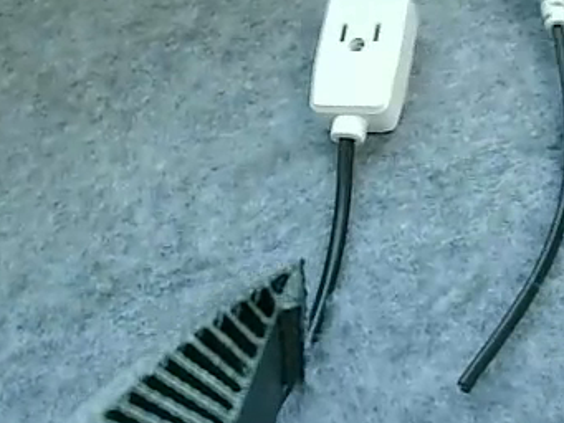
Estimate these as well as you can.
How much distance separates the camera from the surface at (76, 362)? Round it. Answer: roughly 24 centimeters
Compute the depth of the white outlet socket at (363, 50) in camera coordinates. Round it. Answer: roughly 25 centimeters
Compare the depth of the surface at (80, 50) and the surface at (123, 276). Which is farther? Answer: the surface at (80, 50)
